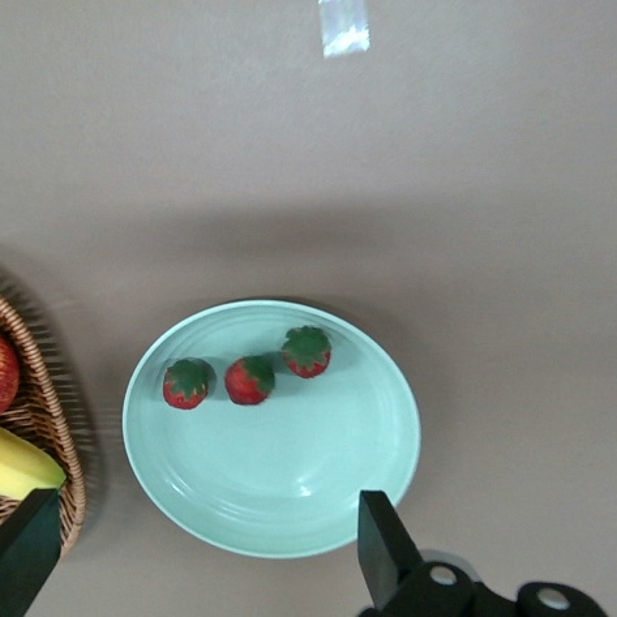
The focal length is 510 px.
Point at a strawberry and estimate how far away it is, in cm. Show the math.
Location: (307, 348)
Edge pixels: (305, 326), (305, 377)
Apparent size = 377 − 326 = 51 px
True size ≈ 3.2 cm
Distance from the camera = focal length × true size ÷ apparent size = 510 × 3.2 ÷ 51 = 32.0 cm
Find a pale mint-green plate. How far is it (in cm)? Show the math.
Location: (266, 479)
Edge pixels: (124, 429), (419, 429)
Apparent size = 419 − 124 = 295 px
True size ≈ 19.6 cm
Distance from the camera = focal length × true size ÷ apparent size = 510 × 19.6 ÷ 295 = 33.9 cm
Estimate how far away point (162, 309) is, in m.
0.345
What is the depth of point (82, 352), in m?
0.363
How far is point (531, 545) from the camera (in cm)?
37.1
